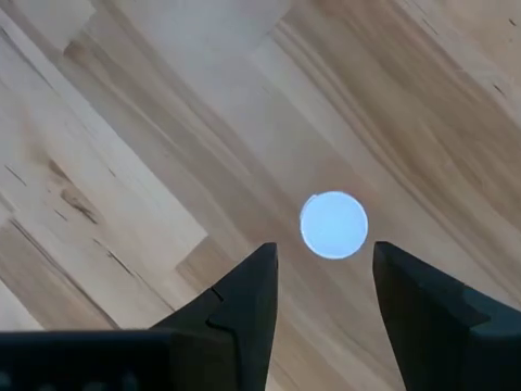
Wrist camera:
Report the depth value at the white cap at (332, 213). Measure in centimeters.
13.7 cm
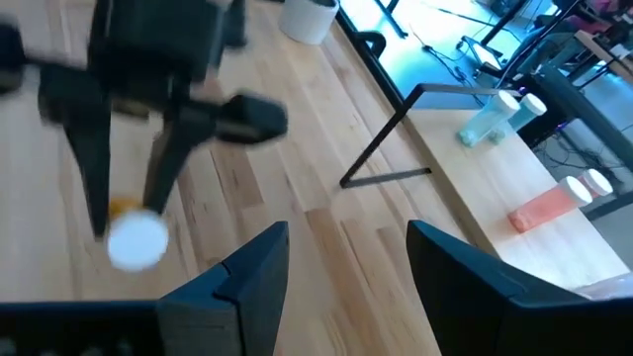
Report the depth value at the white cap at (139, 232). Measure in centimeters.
14.1 cm
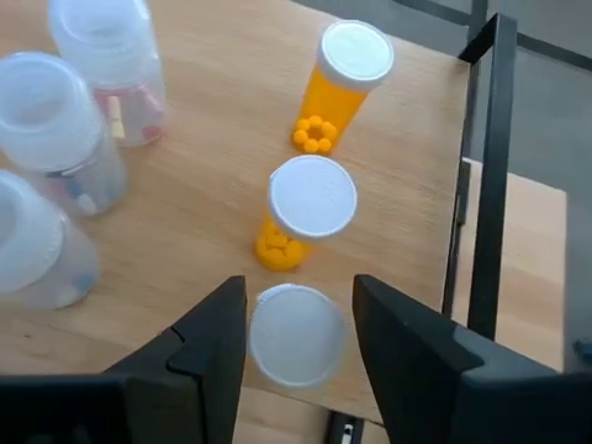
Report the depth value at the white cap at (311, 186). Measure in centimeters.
11.8 cm
